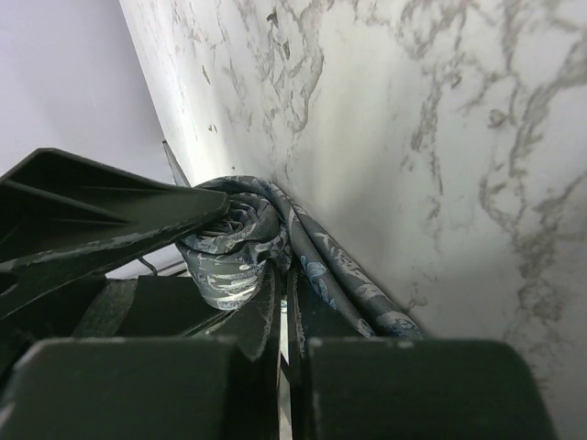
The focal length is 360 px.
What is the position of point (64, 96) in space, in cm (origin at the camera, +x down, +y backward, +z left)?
(-17.6, -50.2, 32.1)

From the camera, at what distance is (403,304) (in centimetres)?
9.2

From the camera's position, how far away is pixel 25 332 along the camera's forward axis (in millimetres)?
146

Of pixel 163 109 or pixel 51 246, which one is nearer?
pixel 51 246

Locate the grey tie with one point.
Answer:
(229,247)

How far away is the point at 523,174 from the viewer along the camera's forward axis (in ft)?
0.162

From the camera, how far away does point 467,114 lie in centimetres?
5.4

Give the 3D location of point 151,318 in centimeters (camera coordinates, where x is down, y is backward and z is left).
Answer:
(4.8, -17.6, 6.9)

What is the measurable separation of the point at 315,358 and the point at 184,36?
0.209 metres

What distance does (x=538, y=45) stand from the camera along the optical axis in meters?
0.042

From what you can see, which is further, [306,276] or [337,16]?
[306,276]

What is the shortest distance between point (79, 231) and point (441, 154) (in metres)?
0.127

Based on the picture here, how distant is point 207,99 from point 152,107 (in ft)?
1.374

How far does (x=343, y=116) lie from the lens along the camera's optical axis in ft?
0.278

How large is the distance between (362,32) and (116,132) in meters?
0.586

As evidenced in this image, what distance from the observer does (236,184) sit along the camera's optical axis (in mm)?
154

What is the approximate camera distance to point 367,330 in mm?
91

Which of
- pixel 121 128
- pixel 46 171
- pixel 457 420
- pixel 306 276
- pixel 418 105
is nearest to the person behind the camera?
pixel 457 420
